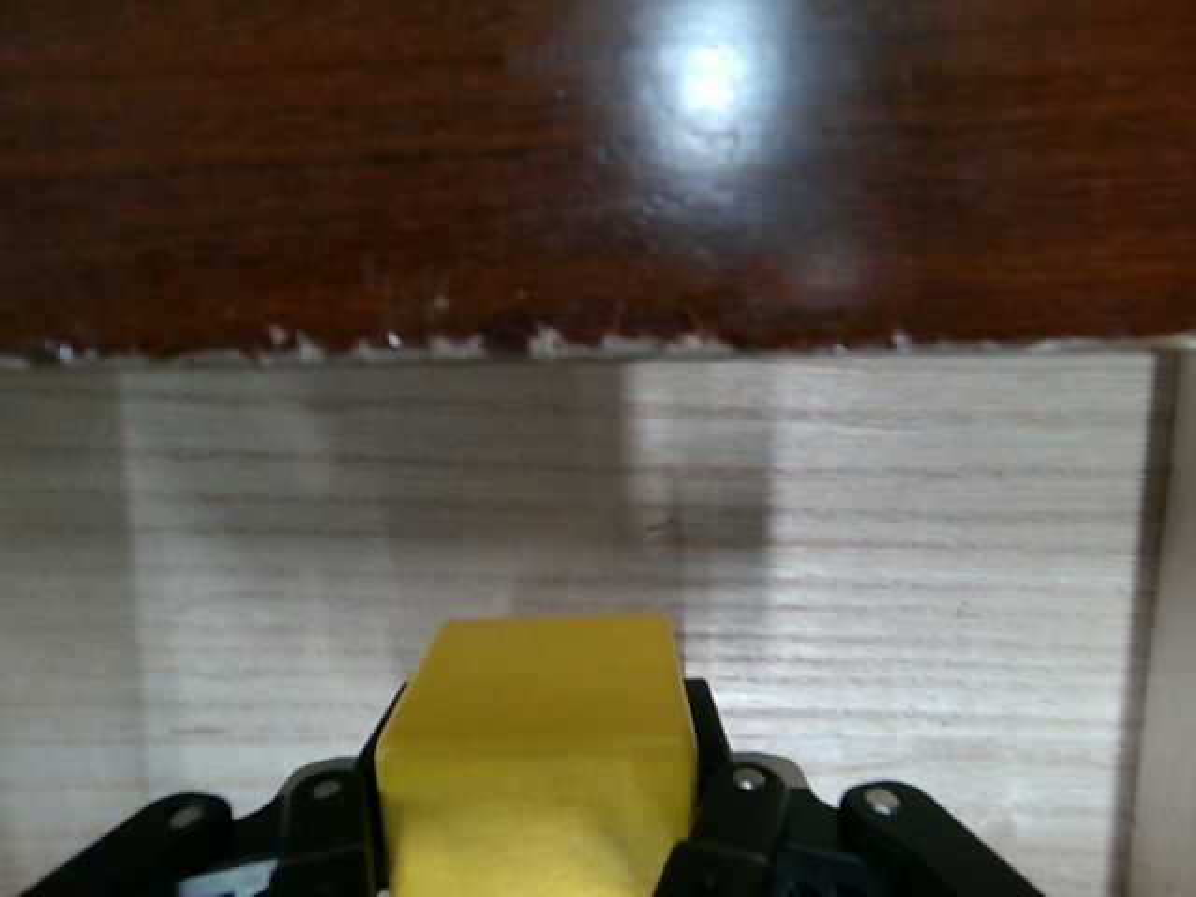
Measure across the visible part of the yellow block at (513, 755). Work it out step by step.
Physical span ≈ 4.9 cm
Edge pixels: (376, 755), (696, 755)
Span in pixels = 696 - 376 = 320 px
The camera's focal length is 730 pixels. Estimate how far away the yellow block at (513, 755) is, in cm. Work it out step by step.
Depth = focal length × physical span / span in pixels = 730 × 4.9 / 320 = 11.2 cm
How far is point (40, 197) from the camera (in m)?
0.075
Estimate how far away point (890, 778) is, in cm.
17.4
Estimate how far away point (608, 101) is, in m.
0.073
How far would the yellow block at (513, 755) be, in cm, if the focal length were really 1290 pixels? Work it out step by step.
Depth = focal length × physical span / span in pixels = 1290 × 4.9 / 320 = 19.8 cm
